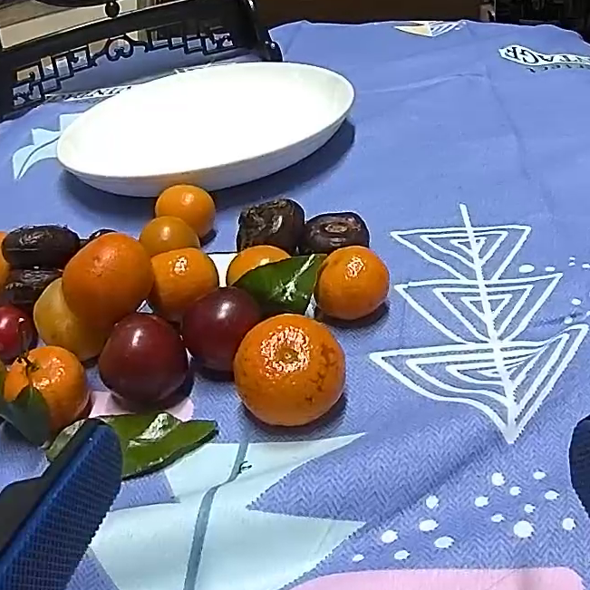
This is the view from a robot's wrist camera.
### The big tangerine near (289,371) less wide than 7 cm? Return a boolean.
true

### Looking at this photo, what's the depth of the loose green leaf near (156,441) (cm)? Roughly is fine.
22 cm

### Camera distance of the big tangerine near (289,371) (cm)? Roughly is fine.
21 cm

